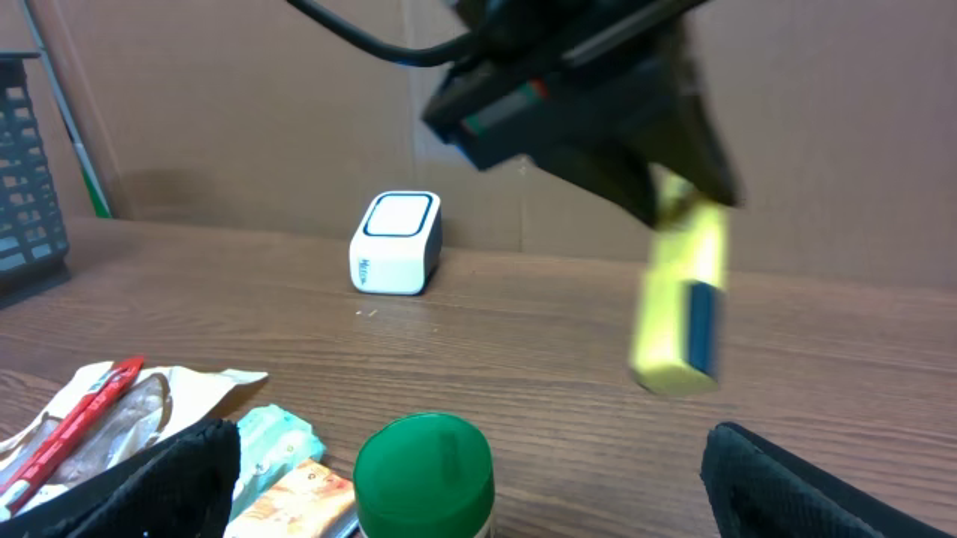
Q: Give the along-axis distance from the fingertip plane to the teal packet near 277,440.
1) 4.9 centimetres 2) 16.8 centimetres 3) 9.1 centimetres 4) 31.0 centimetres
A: 2
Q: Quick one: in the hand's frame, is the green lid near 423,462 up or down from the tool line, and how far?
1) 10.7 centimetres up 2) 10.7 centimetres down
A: 2
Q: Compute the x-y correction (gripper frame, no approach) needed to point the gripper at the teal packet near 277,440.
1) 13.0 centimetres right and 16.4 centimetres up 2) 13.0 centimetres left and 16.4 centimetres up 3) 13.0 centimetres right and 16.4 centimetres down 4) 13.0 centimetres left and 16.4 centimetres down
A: 4
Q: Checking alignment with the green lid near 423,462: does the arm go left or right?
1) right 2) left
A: 2
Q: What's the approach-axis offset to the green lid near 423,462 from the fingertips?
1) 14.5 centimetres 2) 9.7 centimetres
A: 2
